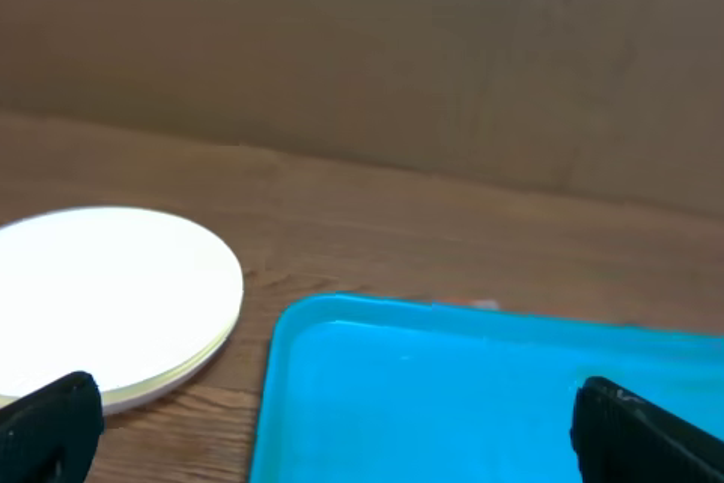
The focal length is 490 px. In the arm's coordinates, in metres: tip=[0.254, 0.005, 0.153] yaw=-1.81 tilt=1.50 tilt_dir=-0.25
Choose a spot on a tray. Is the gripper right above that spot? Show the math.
Tray: pixel (420, 390)
Spot straight below the gripper: below the picture
Offset right in the picture ≈ 0.081 m
Offset up in the picture ≈ 0.154 m
Picture right, in the arm's axes = (cos(yaw), sin(yaw)) = (cos(-1.81), sin(-1.81)) = (-0.237, -0.972)
Picture up, in the arm's axes = (-sin(yaw), cos(yaw)) = (0.972, -0.237)
Move = offset right × picture right + offset up × picture up = 0.081 × (-0.237, -0.972) + 0.154 × (0.972, -0.237) = (0.130, -0.115) m
Goal = tip + move = (0.254, 0.005) + (0.130, -0.115) = (0.384, -0.110) m
Length of the move = √(0.130² + (-0.115)²) = 0.174 m
Lined up (within 0.02 m)? 0.174 ≥ 0.02, so no
